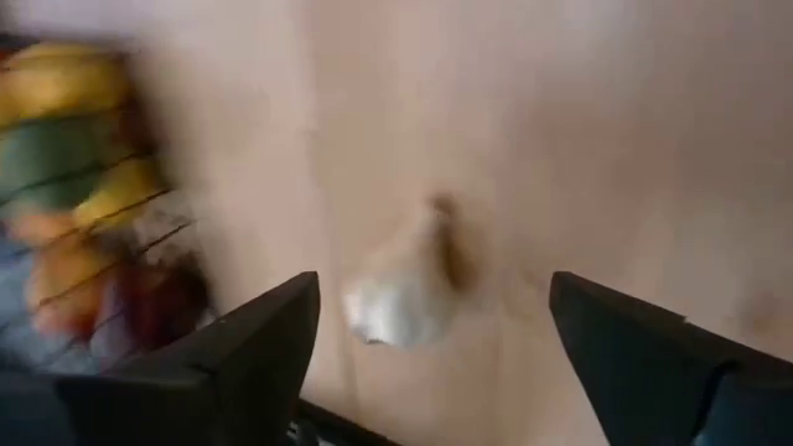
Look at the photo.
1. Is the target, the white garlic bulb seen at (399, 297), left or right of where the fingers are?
left
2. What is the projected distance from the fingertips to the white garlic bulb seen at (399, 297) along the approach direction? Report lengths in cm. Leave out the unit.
5.0
